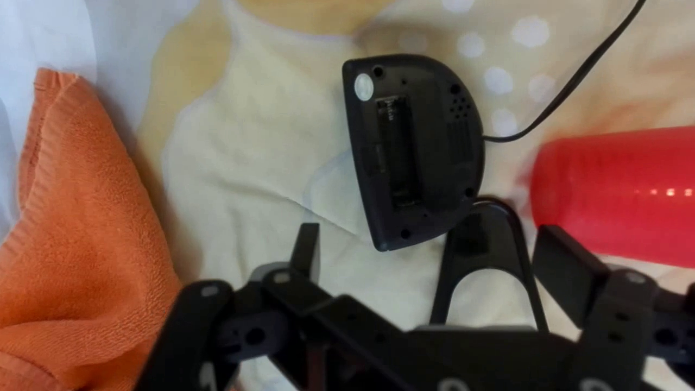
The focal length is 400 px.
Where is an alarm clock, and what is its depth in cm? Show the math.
Position in the image: (440, 130)
Edges: (404, 54), (431, 238)
Span in pixels = sqrt((431 - 404)^2 + (238 - 54)^2) = 186 px
Actual span ≈ 9.6 cm
Distance = focal length * actual span / span in pixels = 400 * 9.6 / 186 = 20.6 cm
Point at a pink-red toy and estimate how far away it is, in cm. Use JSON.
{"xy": [613, 195], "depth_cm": 18.3}
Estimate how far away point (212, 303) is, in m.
0.101
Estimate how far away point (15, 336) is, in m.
0.239
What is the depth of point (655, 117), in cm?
22.2
